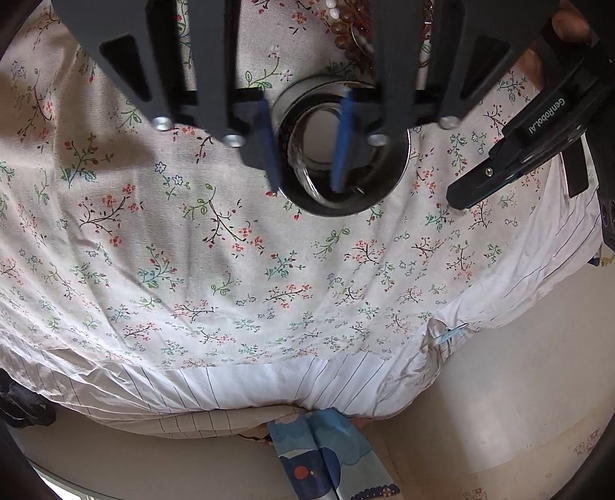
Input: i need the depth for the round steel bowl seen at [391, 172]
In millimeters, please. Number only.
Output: 164
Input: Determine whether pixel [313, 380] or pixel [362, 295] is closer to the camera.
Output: pixel [362, 295]
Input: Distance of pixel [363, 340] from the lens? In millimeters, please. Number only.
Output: 487
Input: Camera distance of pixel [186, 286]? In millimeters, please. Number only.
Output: 213
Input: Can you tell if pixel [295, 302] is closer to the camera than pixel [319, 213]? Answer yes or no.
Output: No
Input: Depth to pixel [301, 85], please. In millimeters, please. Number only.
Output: 133
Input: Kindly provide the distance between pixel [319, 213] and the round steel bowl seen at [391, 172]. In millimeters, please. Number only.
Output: 62
